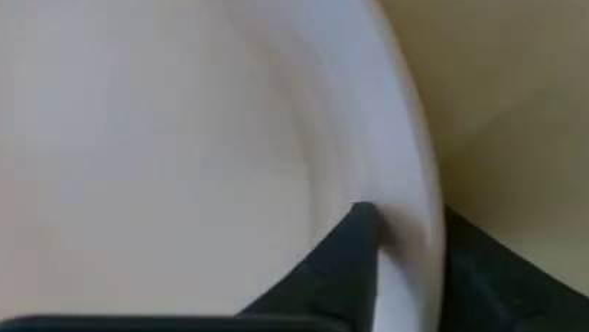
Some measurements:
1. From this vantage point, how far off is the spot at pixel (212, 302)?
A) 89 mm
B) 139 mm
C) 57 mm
B
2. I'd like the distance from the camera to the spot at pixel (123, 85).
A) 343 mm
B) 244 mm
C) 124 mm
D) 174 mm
C
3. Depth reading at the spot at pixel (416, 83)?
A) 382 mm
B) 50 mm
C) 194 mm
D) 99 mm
D
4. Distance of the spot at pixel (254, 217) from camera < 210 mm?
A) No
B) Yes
B
